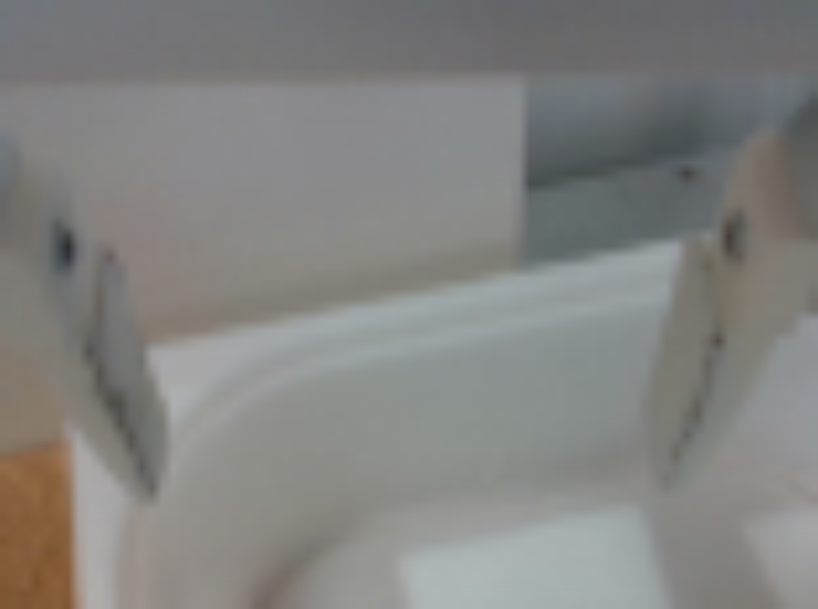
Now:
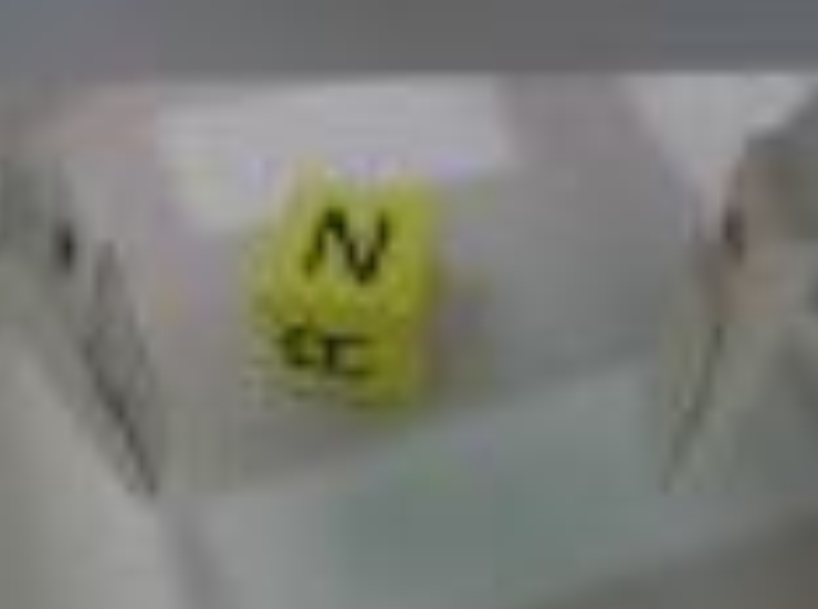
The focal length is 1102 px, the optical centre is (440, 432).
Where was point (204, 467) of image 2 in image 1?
out of view
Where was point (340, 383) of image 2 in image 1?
out of view
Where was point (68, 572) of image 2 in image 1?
out of view
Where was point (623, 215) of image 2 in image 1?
out of view
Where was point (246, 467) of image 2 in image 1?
out of view
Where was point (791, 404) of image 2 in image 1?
out of view
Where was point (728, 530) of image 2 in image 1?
out of view
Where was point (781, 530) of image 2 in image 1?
out of view
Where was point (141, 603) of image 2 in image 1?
out of view
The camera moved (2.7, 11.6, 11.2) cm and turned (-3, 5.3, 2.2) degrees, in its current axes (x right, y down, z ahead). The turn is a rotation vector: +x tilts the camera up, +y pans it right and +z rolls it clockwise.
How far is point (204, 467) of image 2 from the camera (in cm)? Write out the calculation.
Match in image 1: out of view, so can't triangulate
Depth by eye ≈ 24.8 cm
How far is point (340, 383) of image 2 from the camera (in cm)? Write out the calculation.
Match in image 1: out of view, so can't triangulate
Depth by eye ≈ 25.3 cm
